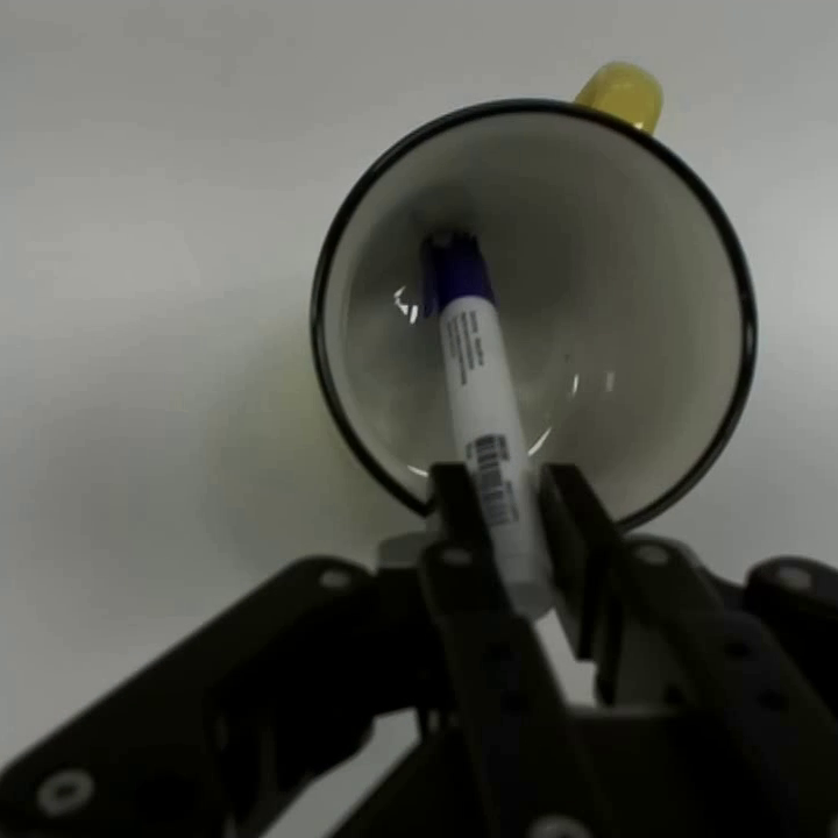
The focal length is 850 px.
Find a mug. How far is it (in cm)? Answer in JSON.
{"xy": [534, 172], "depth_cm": 20.2}
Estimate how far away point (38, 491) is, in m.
0.251
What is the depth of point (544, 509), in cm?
16.3
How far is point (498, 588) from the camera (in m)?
0.120
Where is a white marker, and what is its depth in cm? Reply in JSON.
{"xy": [477, 376], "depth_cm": 18.8}
